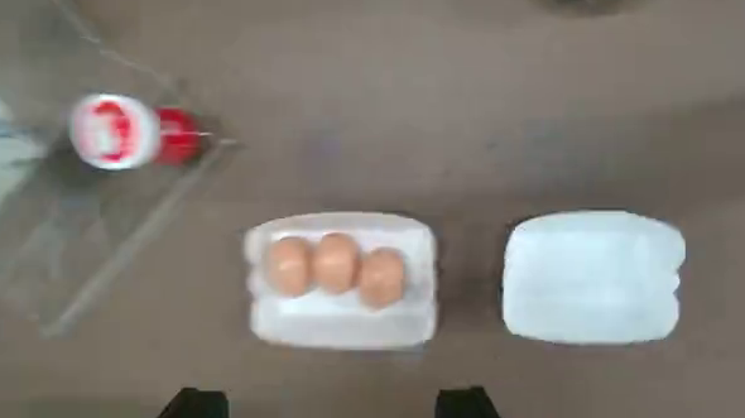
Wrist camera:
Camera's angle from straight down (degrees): 9
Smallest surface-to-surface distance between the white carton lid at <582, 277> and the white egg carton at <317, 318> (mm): 59
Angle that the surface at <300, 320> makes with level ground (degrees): 24
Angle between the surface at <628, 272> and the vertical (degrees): 82
